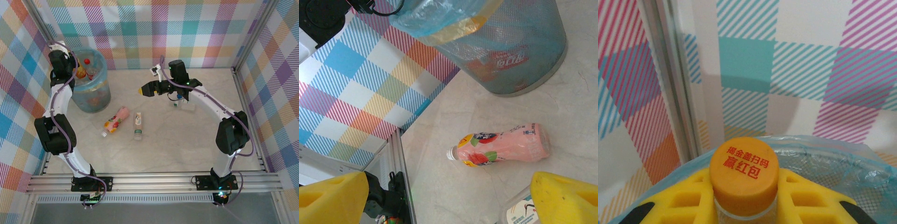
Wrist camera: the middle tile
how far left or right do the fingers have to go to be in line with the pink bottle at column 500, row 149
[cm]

right 9.3 centimetres

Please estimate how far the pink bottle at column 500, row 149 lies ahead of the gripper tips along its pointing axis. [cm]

19.5 centimetres

